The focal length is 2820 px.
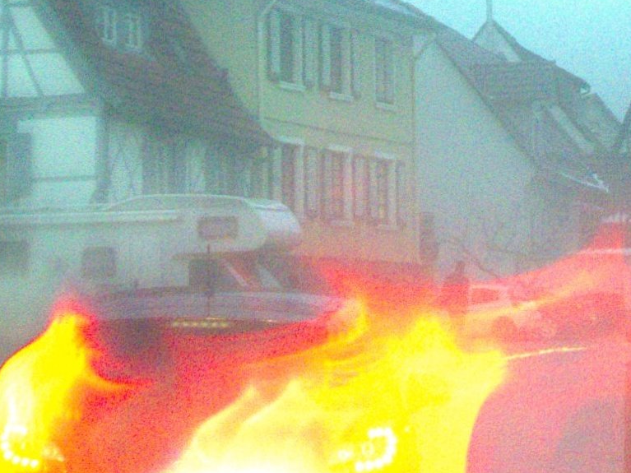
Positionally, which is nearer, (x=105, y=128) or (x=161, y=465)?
(x=161, y=465)

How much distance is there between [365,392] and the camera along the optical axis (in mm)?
9677

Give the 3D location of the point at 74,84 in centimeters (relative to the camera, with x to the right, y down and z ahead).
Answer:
(-436, -273, 5107)

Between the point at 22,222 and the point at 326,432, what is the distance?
35901 millimetres

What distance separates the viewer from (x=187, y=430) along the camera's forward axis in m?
9.67

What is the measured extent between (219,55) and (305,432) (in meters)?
47.8

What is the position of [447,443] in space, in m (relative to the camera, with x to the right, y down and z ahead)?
(0.45, 0.71, 9.69)

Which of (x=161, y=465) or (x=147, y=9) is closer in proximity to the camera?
(x=161, y=465)

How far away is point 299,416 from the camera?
9.60 m

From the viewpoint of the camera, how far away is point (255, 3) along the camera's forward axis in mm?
57941

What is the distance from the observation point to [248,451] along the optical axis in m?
9.63

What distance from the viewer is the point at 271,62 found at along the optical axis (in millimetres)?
57789

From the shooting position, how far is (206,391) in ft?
31.6

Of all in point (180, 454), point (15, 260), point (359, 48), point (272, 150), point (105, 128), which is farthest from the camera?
point (359, 48)

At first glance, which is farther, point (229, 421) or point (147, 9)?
point (147, 9)

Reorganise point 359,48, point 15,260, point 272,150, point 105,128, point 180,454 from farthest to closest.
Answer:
point 359,48
point 272,150
point 105,128
point 15,260
point 180,454

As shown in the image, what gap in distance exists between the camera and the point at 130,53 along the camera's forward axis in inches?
2049

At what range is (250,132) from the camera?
55.1 m

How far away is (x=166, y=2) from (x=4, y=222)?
1016 centimetres

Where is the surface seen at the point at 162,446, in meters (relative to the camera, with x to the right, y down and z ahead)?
(-0.52, 0.71, 9.62)

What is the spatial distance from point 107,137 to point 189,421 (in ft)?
136

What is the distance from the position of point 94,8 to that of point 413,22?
1518 cm

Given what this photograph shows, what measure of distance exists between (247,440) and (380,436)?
0.46m
